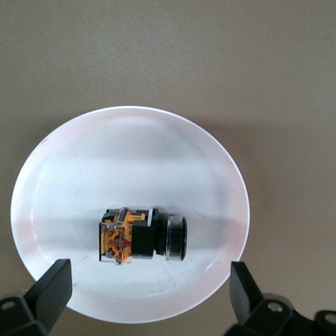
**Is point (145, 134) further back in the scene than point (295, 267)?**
No.

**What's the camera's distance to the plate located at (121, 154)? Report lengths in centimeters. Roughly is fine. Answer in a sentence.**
In this image, the depth of the plate located at (121, 154) is roughly 21 centimeters.

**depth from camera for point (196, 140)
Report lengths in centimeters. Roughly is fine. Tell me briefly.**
Judging by eye, point (196, 140) is 21 centimeters from the camera.

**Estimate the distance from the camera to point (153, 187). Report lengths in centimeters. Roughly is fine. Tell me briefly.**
The camera is separated from point (153, 187) by 22 centimeters.

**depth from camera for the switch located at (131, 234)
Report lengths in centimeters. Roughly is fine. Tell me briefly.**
The depth at the switch located at (131, 234) is 20 centimeters.

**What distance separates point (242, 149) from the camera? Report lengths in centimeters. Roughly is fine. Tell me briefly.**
Point (242, 149) has a depth from the camera of 22 centimeters.

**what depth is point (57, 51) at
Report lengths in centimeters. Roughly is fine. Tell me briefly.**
Measured from the camera, point (57, 51) is 19 centimeters away.

